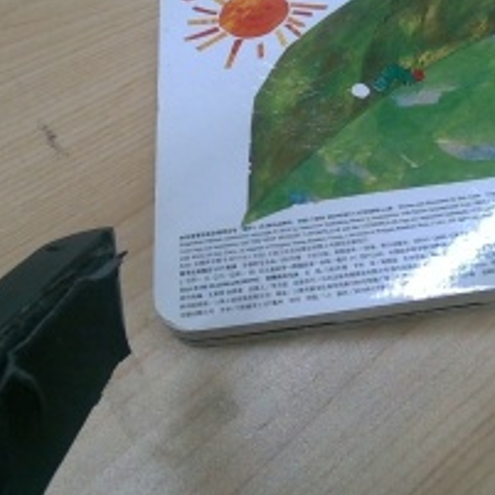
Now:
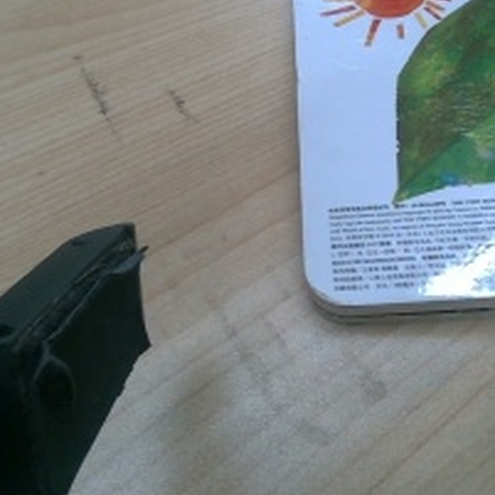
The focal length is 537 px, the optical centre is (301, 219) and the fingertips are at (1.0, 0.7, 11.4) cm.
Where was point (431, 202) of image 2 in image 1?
[278, 222]
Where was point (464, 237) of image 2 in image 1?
[307, 255]
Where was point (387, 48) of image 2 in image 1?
[247, 68]
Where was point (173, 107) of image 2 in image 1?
[45, 141]
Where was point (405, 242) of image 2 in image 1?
[250, 264]
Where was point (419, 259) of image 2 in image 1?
[263, 280]
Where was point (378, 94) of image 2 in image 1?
[234, 116]
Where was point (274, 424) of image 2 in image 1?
[129, 451]
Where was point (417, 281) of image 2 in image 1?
[259, 302]
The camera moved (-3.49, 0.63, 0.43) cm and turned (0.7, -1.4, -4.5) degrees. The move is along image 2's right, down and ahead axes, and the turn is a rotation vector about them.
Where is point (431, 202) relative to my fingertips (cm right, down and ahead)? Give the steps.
Same point in image 1: (278, 222)
Lens distortion: small
Without the rotation = (278, 222) rotated by (-0.7, 1.4, 4.5) degrees = (291, 227)
Shift in x = 291 − 431 = -140 px
Pixels from centre = 291 − 301 = -10 px
Depth = (focal length × move right − pixels from centre × move ahead) ÷ shift = (537 × (-3.49) − (-10) × 0.43) ÷ (-140) = (-1874.13 − (-4.3)) ÷ (-140) = -1869.83 ÷ (-140) = 13.4 cm
Right of the camera = (x − centre x) × depth ÷ focal length = (431 − 301) × 13.4 ÷ 537 = 3.2 cm
Down from the camera = (y − centre y) × depth ÷ focal length = (202 − 219) × 13.4 ÷ 537 = -0.4 cm
Offset = (right, down, depth) − fingertips = (3.2, -0.4, 13.4) − (1.0, 0.7, 11.4) = (2.2, -1.1, 2.0) cm
Between the fingers? no
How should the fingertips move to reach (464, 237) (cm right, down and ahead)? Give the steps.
Same point in image 1: (307, 255)
Lens distortion: small
Without the rotation = (307, 255) rotated by (-0.7, 1.4, 4.5) degrees = (317, 262)
Shift in x = 317 − 464 = -147 px
Pixels from centre = 317 − 301 = 16 px
Depth = (focal length × move right − pixels from centre × move ahead) ÷ shift = (537 × (-3.49) − 16 × 0.43) ÷ (-147) = (-1874.13 − 6.88) ÷ (-147) = -1881.01 ÷ (-147) = 12.8 cm
Right of the camera = (x − centre x) × depth ÷ focal length = (464 − 301) × 12.8 ÷ 537 = 3.9 cm
Down from the camera = (y − centre y) × depth ÷ focal length = (237 − 219) × 12.8 ÷ 537 = 0.4 cm
Offset = (right, down, depth) − fingertips = (3.9, 0.4, 12.8) − (1.0, 0.7, 11.4) = (2.9, -0.3, 1.4) cm
Between the fingers? maybe
